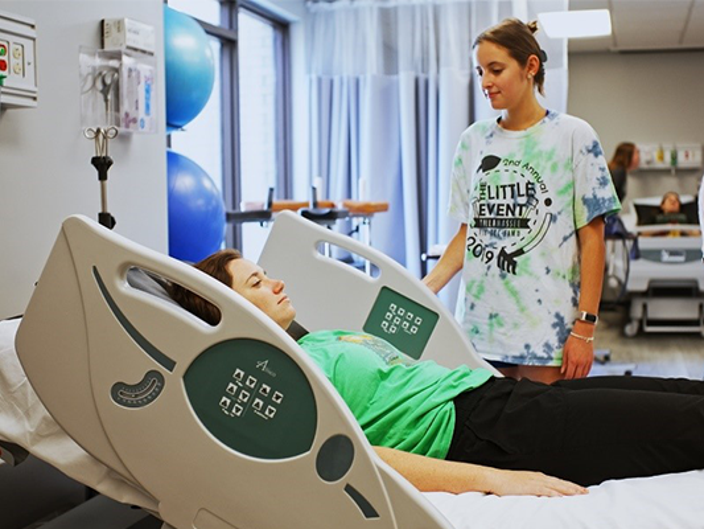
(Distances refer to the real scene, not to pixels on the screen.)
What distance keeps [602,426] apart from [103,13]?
6.07 feet

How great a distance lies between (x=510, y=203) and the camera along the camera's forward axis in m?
2.07

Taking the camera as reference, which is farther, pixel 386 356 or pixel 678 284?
pixel 678 284

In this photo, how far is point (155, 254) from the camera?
1361 mm

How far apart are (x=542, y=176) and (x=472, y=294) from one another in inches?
13.3

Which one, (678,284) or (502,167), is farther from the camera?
(678,284)

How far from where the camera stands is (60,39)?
2380 millimetres

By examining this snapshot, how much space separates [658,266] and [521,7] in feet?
8.86

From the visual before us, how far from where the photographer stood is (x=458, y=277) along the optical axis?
15.1 ft

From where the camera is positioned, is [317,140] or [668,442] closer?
[668,442]

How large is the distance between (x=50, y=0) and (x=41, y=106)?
11.3 inches

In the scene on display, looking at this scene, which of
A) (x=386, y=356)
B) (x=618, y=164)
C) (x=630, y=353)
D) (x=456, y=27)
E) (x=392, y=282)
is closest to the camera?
(x=386, y=356)

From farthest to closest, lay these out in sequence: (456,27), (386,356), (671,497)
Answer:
(456,27) → (386,356) → (671,497)

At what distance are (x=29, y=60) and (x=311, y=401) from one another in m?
1.33

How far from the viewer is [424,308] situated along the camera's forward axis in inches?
83.1

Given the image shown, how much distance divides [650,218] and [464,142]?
4858 millimetres

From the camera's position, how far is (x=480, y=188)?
211 cm

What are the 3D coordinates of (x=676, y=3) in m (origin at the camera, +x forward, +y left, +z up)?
(5.89, -2.20, 1.77)

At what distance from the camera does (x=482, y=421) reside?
1563 millimetres

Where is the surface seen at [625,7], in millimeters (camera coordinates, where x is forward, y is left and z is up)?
(5990, -1877, 1764)

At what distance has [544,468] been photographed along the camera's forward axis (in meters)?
1.51

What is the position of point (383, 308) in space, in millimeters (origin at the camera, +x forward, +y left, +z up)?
(2151, -78, -108)

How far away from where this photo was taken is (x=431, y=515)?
4.06 feet
